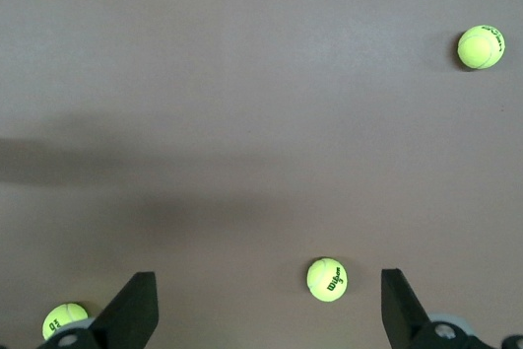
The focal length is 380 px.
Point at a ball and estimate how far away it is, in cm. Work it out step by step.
Position in the image: (482, 43)
Edge pixels: (481, 26), (481, 68)
Apparent span = 68 - 26 = 42 px
Actual span ≈ 6.4 cm
Depth = focal length × actual span / apparent span = 380 × 6.4 / 42 = 57.9 cm
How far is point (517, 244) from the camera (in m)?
0.665
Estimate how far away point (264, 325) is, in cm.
69.2
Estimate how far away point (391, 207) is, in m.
0.659
